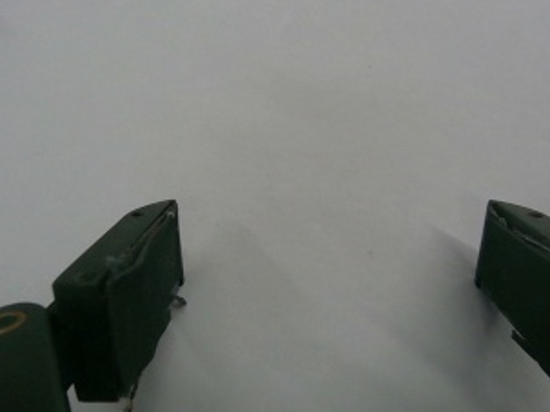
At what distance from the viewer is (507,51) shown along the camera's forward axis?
0.470 ft

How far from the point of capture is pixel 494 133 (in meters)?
0.125

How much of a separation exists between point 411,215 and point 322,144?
0.117 feet

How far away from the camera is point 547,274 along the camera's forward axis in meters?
0.065

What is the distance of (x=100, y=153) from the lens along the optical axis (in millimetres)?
127

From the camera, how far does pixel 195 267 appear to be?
0.107 metres

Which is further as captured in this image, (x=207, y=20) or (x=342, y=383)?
(x=207, y=20)

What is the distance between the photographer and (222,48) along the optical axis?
0.150 meters

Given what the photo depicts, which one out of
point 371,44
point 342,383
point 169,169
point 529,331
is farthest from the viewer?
point 371,44

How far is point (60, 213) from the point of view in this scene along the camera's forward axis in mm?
117

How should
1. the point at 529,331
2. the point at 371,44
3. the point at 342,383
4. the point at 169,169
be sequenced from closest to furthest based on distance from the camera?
the point at 529,331 → the point at 342,383 → the point at 169,169 → the point at 371,44

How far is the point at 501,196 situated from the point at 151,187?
0.342 ft

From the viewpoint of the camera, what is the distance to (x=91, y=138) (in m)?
0.130

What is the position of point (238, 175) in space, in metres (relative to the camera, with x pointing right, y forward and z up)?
(-0.011, 0.121, 0.009)

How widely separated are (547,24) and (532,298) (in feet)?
0.448

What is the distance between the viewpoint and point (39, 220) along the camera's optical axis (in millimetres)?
116

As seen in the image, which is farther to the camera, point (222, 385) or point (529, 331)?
point (222, 385)

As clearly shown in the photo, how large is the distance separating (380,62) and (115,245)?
0.380ft

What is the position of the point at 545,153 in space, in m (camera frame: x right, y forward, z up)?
(0.086, 0.120, 0.017)

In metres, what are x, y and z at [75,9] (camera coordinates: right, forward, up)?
(-0.081, 0.164, 0.080)

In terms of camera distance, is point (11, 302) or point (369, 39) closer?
point (11, 302)

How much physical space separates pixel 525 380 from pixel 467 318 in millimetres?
18

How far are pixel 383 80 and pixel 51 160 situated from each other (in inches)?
4.46
